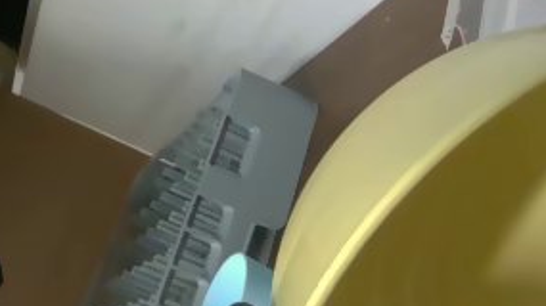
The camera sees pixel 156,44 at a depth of 0.921 m.
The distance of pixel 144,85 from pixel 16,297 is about 0.468 m.
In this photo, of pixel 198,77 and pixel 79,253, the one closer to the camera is pixel 198,77.
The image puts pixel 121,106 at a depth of 1.155 m.
